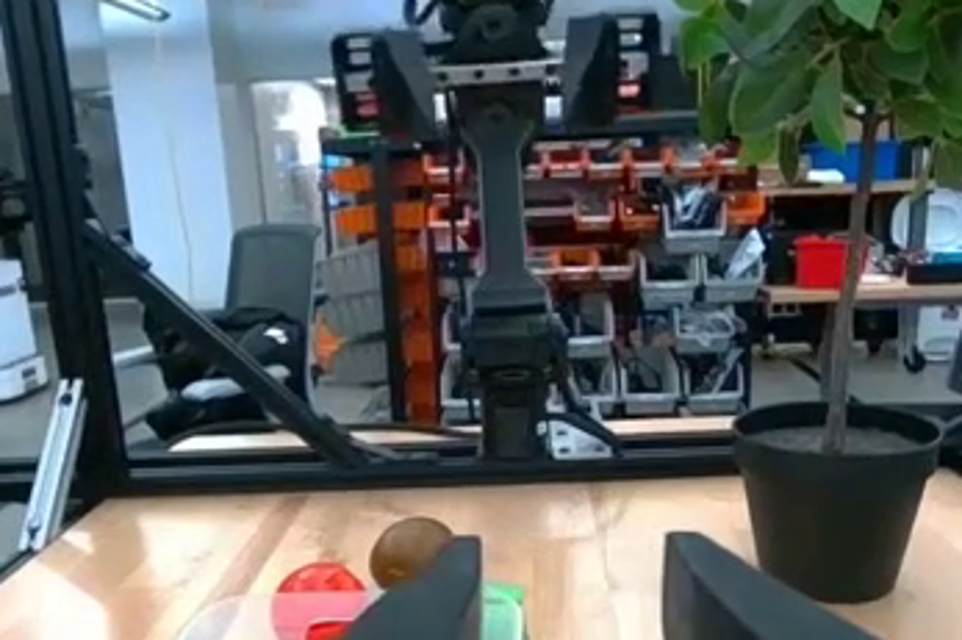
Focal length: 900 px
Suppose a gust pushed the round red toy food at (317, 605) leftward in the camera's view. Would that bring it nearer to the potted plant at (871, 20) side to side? no
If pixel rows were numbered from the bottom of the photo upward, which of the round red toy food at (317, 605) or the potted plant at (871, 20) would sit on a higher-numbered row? the potted plant
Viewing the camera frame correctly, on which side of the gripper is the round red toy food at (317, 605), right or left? left
